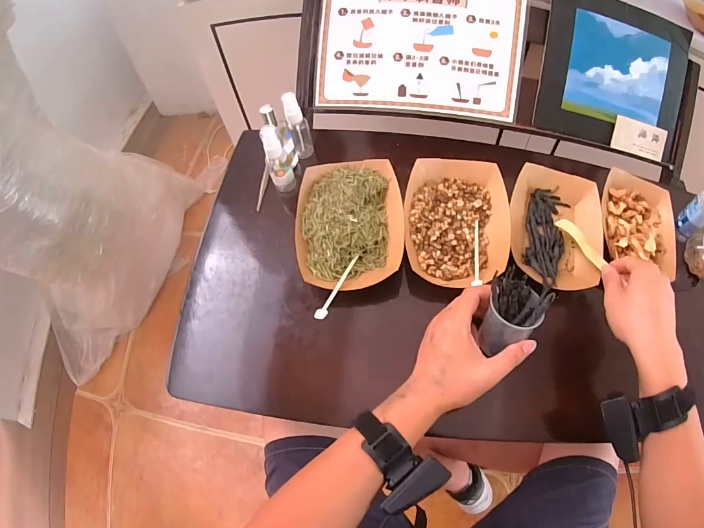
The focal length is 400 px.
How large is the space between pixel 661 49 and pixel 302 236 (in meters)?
0.597

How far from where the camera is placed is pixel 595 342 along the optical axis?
0.431m

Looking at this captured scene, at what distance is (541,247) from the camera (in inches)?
17.36

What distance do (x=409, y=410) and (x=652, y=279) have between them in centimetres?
26.8

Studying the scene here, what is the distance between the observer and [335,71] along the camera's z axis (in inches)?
21.47

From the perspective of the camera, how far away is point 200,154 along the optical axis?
1305 millimetres

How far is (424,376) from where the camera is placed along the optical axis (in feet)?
1.172

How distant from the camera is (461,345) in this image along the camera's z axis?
0.346 meters

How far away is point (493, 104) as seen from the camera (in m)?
0.526

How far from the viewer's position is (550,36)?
0.453 metres

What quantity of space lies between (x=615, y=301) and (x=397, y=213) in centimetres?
26.1

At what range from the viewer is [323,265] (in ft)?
1.444

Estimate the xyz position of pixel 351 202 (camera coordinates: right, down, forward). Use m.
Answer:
(-0.001, -0.071, 0.456)

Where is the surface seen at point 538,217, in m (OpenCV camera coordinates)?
(0.230, -0.063, 0.458)

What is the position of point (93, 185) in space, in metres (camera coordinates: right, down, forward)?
(-0.642, -0.212, 0.819)
